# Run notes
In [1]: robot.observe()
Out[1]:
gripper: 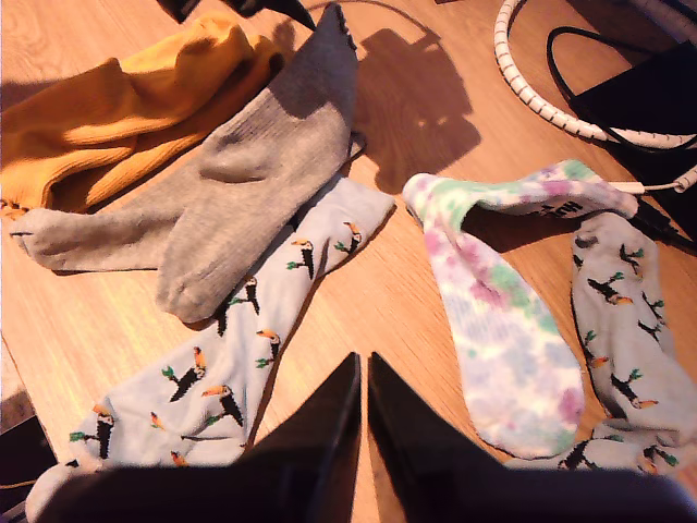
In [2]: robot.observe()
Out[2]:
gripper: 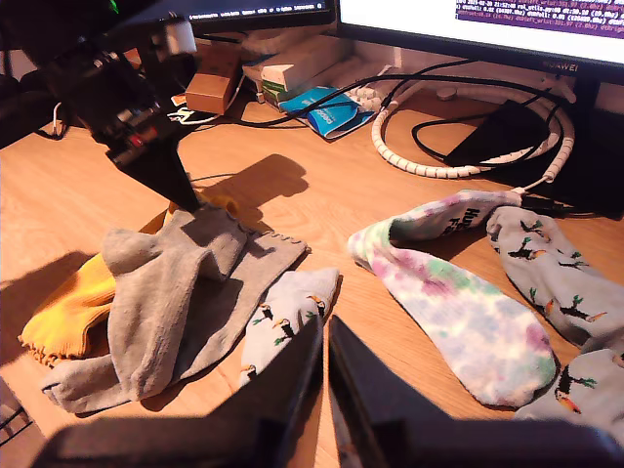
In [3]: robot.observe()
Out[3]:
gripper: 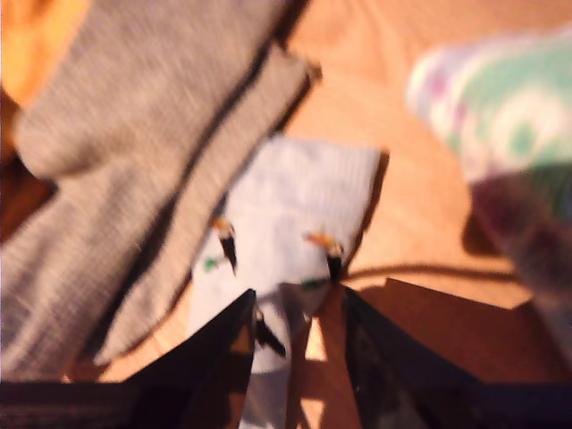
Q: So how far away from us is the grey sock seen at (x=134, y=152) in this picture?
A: roughly 17.3 centimetres
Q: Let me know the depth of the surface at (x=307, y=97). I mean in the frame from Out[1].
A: roughly 35.6 centimetres
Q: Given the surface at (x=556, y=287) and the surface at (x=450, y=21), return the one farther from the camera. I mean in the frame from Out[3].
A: the surface at (x=450, y=21)
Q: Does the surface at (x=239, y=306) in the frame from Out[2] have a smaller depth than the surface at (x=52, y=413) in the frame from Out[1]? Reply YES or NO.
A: NO
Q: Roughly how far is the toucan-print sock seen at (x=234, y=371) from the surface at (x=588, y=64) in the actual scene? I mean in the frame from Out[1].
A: roughly 39.5 centimetres
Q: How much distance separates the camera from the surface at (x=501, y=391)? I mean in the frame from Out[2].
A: roughly 28.2 centimetres
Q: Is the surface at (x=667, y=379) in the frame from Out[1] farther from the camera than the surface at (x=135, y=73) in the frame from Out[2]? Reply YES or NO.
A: NO
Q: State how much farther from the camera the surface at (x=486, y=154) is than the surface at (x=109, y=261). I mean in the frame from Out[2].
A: roughly 14.0 centimetres
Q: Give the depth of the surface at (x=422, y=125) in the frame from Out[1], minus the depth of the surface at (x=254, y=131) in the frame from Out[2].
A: -23.3 centimetres
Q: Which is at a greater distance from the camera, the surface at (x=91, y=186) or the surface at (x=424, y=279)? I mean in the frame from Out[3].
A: the surface at (x=91, y=186)
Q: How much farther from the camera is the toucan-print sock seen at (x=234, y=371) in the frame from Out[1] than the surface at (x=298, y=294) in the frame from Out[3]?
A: 13.1 centimetres
